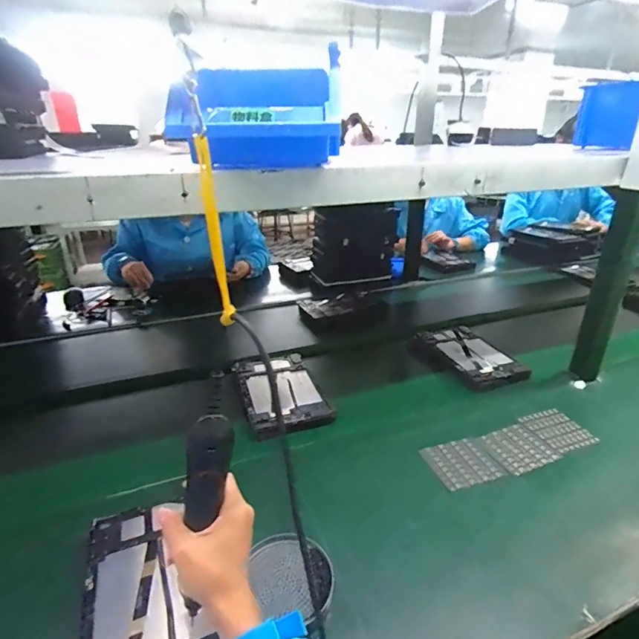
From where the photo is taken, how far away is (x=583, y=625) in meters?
0.462

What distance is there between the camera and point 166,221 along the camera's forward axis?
57.82 inches

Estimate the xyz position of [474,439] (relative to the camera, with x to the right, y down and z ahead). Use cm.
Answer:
(27.0, 20.9, 73.0)

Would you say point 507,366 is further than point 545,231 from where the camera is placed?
No

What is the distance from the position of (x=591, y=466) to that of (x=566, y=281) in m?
1.007

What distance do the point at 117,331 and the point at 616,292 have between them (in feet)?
3.862

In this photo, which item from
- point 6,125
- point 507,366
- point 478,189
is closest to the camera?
point 478,189

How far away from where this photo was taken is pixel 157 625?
44.8 cm

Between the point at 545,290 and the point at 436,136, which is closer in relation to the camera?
the point at 436,136

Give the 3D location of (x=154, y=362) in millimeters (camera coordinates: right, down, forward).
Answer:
(-466, 123, 1182)

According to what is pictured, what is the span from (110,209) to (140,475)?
0.418 m

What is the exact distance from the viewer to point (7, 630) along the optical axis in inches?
18.43

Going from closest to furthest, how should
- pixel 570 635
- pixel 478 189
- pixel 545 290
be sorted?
pixel 570 635, pixel 478 189, pixel 545 290

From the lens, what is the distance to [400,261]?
146.2 cm

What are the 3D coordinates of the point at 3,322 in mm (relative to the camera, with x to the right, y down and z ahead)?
(-910, 7, 1207)

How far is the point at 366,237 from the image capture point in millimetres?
1318

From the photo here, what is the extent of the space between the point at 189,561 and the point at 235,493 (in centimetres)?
6.3

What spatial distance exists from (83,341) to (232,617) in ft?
3.127

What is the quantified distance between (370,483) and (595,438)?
406 mm

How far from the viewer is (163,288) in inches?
55.27

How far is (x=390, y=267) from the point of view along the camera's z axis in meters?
1.402

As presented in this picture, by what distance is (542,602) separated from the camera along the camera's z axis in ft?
1.584
